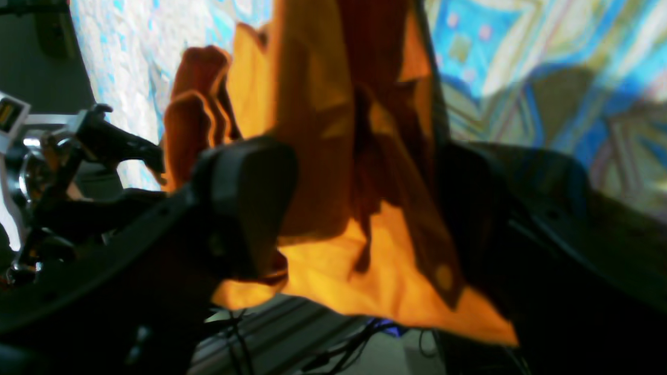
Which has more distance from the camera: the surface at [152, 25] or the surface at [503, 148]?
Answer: The surface at [152, 25] is more distant.
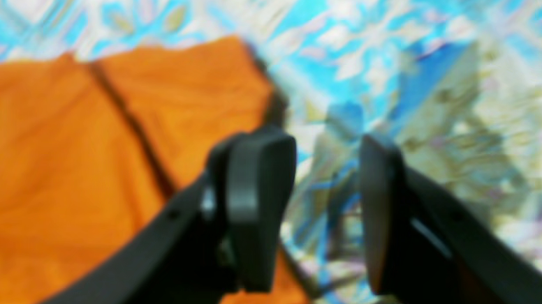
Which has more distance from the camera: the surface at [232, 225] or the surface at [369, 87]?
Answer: The surface at [369, 87] is more distant.
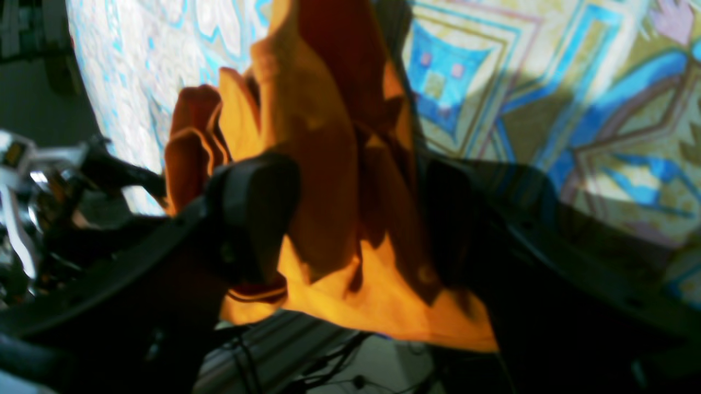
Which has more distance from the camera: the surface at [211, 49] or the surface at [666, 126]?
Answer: The surface at [211, 49] is more distant.
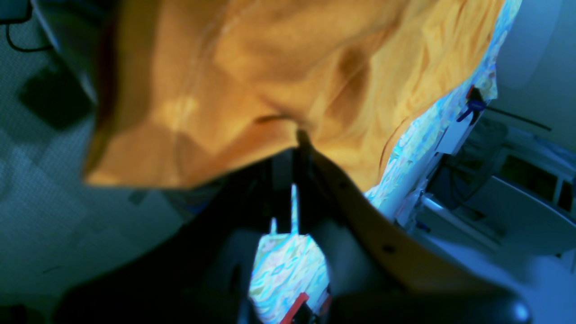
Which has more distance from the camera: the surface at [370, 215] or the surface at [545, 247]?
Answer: The surface at [545, 247] is more distant.
